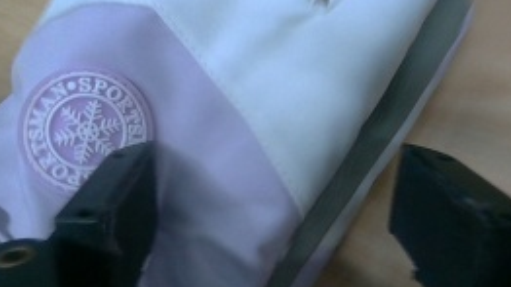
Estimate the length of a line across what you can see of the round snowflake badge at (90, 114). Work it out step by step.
Real size ≈ 2.8 cm
Opposite edges: (27, 158), (132, 86)
Apparent size = sqrt((132 - 27)^2 + (158 - 86)^2) = 127 px
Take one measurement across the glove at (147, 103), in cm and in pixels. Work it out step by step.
Real size ≈ 7.8 cm
Opposite edges: (33, 33), (310, 204)
Apparent size = sqrt((310 - 33)^2 + (204 - 33)^2) = 326 px
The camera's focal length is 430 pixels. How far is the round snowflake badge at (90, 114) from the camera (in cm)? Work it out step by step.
Distance = focal length * real size / apparent size = 430 * 2.8 / 127 = 9.5 cm
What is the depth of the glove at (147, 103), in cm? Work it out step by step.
Distance = focal length * real size / apparent size = 430 * 7.8 / 326 = 10.3 cm
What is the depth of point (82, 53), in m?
0.10
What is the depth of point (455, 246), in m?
0.07
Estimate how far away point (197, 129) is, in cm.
9.9
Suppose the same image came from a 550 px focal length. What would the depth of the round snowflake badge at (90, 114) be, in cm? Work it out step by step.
Distance = focal length * real size / apparent size = 550 * 2.8 / 127 = 12.1 cm
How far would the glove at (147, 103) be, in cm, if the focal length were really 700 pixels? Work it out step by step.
Distance = focal length * real size / apparent size = 700 * 7.8 / 326 = 16.7 cm
